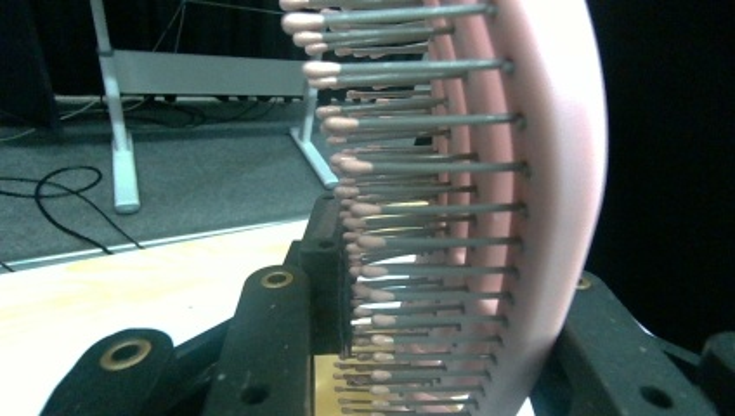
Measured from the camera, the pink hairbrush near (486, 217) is 6 centimeters away.
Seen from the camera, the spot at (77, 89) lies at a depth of 146 centimeters.
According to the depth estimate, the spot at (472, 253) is 6 centimeters from the camera.
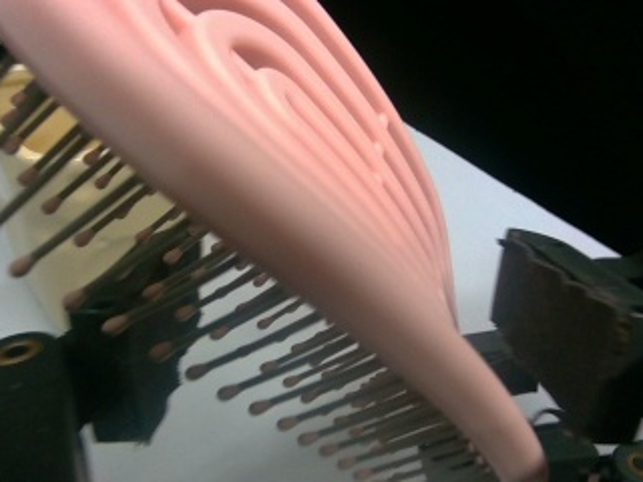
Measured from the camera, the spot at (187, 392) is 21 centimeters away.
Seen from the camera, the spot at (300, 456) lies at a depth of 20 centimeters.
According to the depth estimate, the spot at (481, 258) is 35 centimeters from the camera.
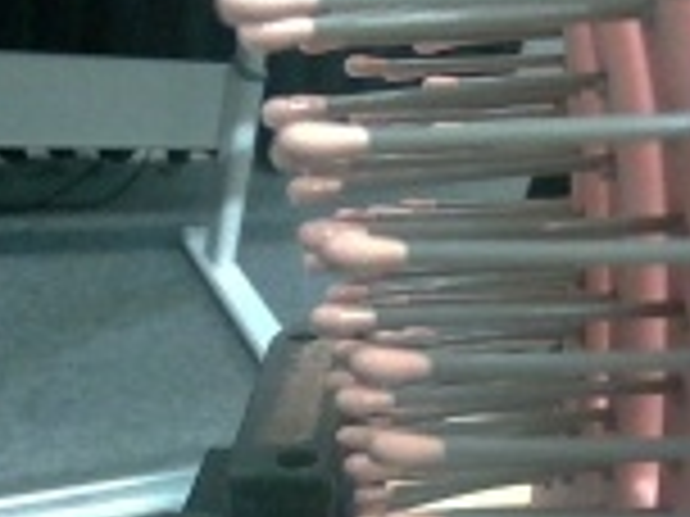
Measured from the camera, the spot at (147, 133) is 170 centimeters away.
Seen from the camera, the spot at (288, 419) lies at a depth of 9 centimeters.
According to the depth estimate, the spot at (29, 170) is 206 centimeters from the camera.
